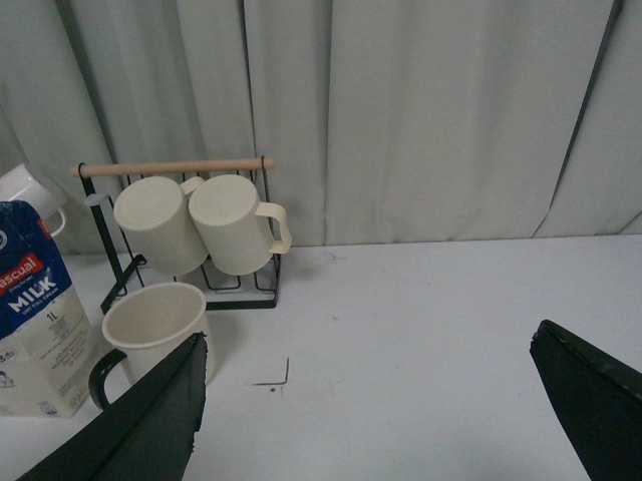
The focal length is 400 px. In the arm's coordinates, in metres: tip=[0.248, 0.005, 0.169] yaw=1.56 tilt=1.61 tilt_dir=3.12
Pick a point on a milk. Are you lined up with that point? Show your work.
Milk: pixel (39, 325)
Going straight down, the gripper lands: below the picture
Offset right in the picture ≈ -0.259 m
Offset up in the picture ≈ 0.195 m
Picture right, in the arm's axes = (cos(yaw), sin(yaw)) = (cos(1.56), sin(1.56)) = (0.011, 1.000)
Picture up, in the arm's axes = (-sin(yaw), cos(yaw)) = (-1.000, 0.011)
Move = offset right · picture right + offset up · picture up = -0.259 · (0.011, 1.000) + 0.195 · (-1.000, 0.011) = (-0.198, -0.257) m
New position = tip + move = (0.248, 0.005) + (-0.198, -0.257) = (0.050, -0.252) m
Length of the move = √((-0.198)² + (-0.257)²) = 0.324 m
Lined up (within 0.02 m)? 0.324 ≥ 0.02, so no
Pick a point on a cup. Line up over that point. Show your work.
Cup: pixel (155, 325)
Going straight down, the gripper lands: below the picture
Offset right in the picture ≈ -0.194 m
Offset up in the picture ≈ 0.263 m
Picture right, in the arm's axes = (cos(yaw), sin(yaw)) = (cos(1.56), sin(1.56)) = (0.011, 1.000)
Picture up, in the arm's axes = (-sin(yaw), cos(yaw)) = (-1.000, 0.011)
Move = offset right · picture right + offset up · picture up = -0.194 · (0.011, 1.000) + 0.263 · (-1.000, 0.011) = (-0.265, -0.191) m
New position = tip + move = (0.248, 0.005) + (-0.265, -0.191) = (-0.017, -0.186) m
Length of the move = √((-0.265)² + (-0.191)²) = 0.327 m
Lined up already (within 0.02 m)? 0.327 ≥ 0.02, so no
